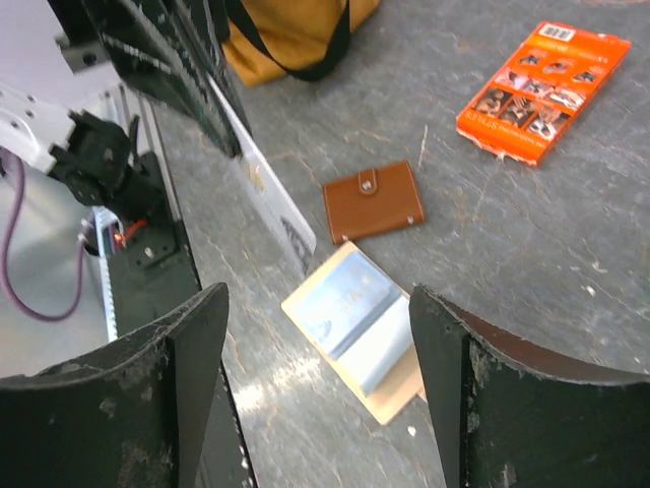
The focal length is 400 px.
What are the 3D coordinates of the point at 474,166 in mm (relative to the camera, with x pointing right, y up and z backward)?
(169, 88, -442)

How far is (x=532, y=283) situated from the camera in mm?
371

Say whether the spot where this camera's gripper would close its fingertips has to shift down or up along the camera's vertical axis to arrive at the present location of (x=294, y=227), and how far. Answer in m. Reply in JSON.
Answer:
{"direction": "up", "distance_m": 0.024}

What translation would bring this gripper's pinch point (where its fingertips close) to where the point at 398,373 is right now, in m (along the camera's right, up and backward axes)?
(0.072, -0.101, -0.218)

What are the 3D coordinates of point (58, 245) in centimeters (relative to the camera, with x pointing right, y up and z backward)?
(-38.9, 0.0, -57.9)

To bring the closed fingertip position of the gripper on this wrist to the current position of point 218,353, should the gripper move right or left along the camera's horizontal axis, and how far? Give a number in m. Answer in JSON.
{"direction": "left", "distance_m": 0.034}

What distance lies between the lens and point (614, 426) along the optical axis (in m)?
0.05

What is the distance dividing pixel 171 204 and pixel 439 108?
37.8 centimetres

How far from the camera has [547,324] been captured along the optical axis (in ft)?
1.16

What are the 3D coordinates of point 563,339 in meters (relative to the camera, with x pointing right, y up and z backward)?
(0.209, -0.081, -0.344)

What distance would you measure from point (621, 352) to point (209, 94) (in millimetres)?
371

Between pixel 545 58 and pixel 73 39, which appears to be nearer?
pixel 73 39

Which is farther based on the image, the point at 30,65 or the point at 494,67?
the point at 30,65

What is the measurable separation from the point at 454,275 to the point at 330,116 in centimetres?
27.6

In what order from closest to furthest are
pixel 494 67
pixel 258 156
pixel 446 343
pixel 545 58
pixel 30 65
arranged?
pixel 446 343 → pixel 258 156 → pixel 545 58 → pixel 494 67 → pixel 30 65

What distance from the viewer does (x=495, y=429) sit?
0.08m

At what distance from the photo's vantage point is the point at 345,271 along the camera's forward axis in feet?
1.38

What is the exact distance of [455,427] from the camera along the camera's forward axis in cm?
10.0

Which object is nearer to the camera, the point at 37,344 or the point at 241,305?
the point at 241,305

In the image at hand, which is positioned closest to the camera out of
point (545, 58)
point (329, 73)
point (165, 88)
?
point (165, 88)

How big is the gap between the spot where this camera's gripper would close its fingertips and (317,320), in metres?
0.26

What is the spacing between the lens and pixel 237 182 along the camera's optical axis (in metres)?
0.54

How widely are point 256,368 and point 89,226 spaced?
13.99 inches

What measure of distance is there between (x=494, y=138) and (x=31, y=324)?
622 millimetres

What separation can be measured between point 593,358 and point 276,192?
32.6 centimetres

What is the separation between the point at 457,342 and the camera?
0.320 ft

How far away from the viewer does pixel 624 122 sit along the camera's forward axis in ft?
1.36
